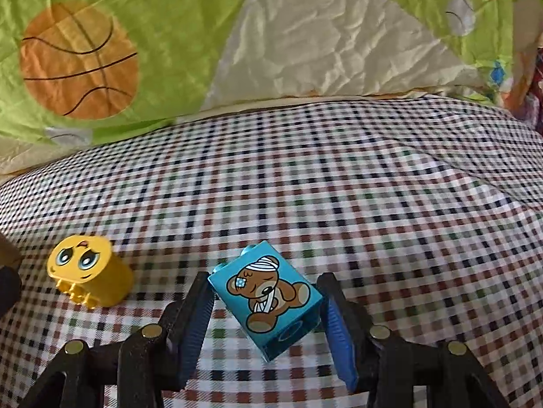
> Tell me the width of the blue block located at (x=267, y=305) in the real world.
3.0 cm
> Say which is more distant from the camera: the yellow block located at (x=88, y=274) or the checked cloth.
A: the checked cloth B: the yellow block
A: the checked cloth
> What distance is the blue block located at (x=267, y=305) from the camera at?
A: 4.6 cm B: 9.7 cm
B: 9.7 cm
